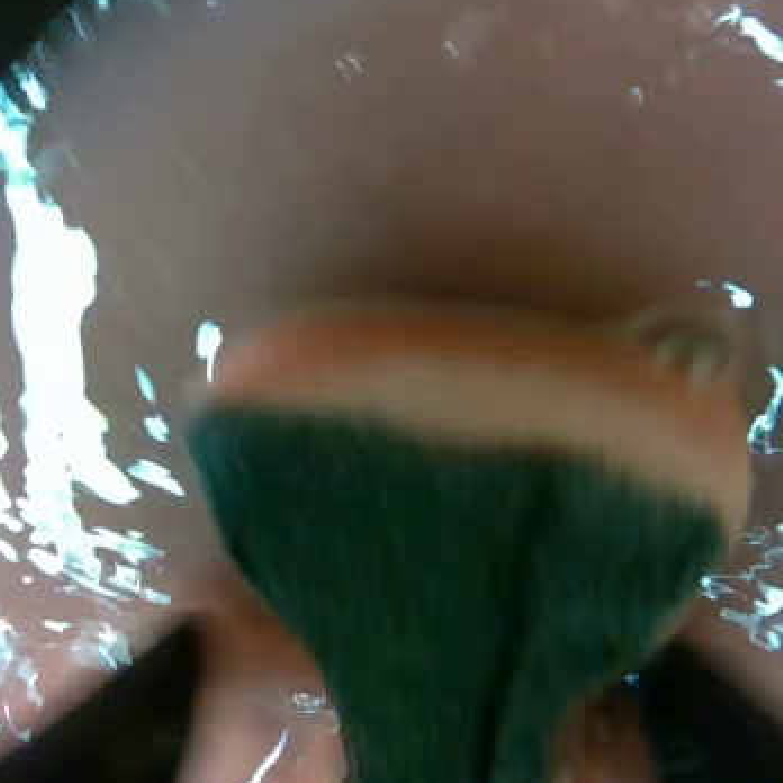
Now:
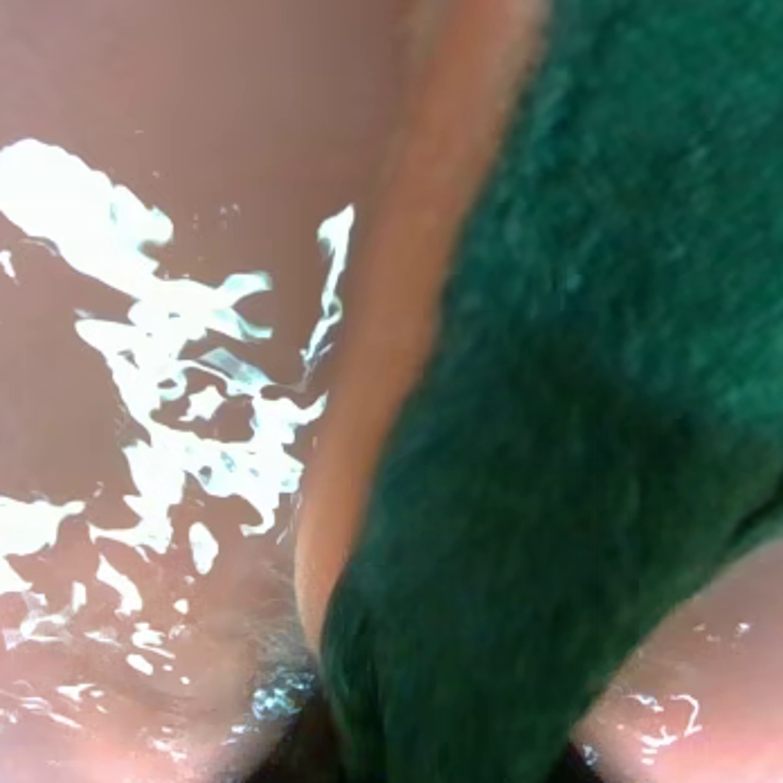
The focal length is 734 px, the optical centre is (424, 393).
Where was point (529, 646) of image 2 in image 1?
moved
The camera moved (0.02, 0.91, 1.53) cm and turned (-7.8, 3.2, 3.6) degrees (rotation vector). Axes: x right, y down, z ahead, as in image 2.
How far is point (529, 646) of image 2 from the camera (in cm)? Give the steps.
In image 1: it moved, so can't triangulate
Estimated depth ≈ 8.1 cm
